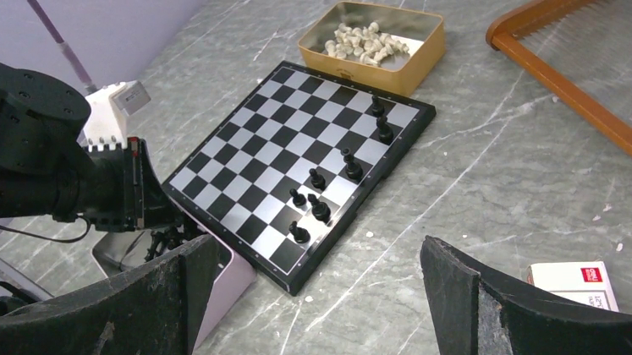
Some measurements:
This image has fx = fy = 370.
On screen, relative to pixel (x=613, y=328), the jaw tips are higher.
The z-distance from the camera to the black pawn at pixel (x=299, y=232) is 402 millimetres.
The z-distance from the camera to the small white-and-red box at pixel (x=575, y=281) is 284 millimetres.
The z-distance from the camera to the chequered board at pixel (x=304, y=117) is 510 millimetres.
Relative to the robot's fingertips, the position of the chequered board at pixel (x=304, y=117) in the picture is higher.
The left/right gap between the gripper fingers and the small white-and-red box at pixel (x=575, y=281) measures 196 millimetres to the right.
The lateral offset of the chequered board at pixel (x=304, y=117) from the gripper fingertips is 35 millimetres to the left.
